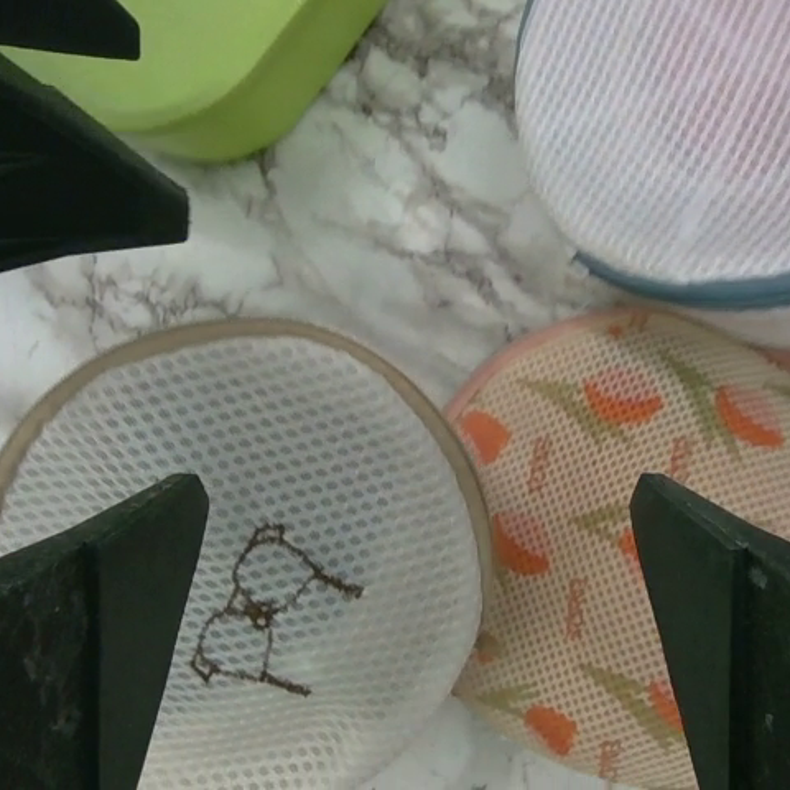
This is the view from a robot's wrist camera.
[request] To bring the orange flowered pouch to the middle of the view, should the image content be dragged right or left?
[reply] Left.
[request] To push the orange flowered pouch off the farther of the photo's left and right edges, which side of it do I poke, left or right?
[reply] Right.
